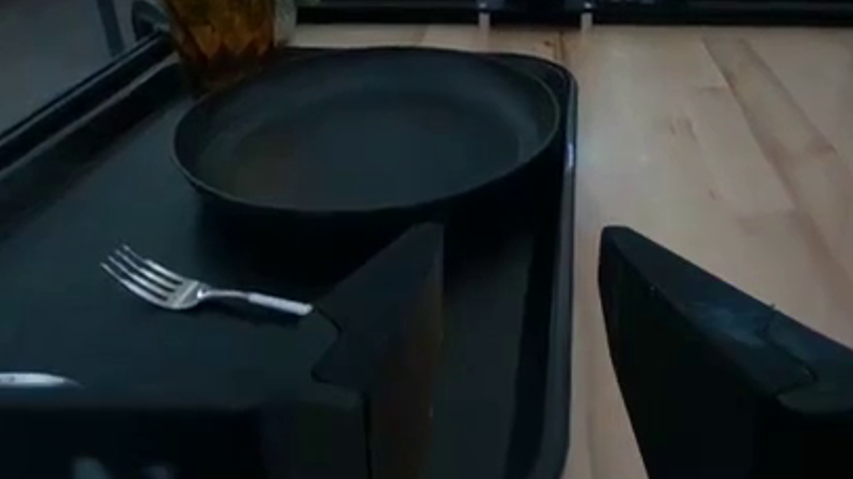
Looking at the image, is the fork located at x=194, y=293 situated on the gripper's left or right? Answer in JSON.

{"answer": "left"}

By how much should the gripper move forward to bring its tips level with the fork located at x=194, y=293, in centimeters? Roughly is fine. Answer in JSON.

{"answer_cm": 20}

